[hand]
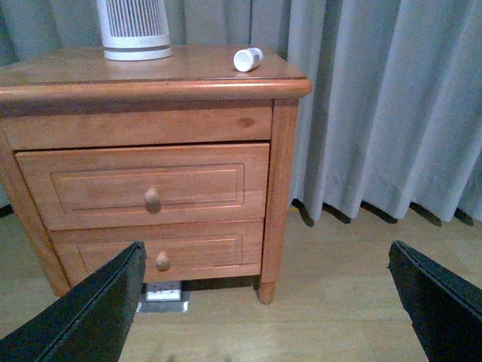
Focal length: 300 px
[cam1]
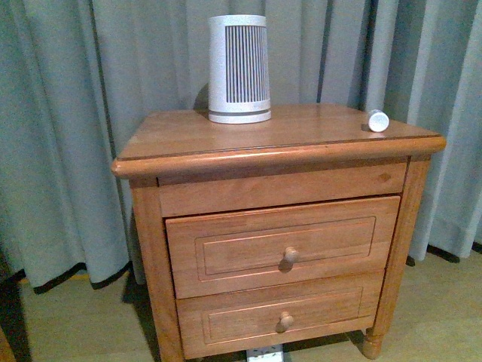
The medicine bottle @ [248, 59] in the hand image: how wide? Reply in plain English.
Around 0.030 m across.

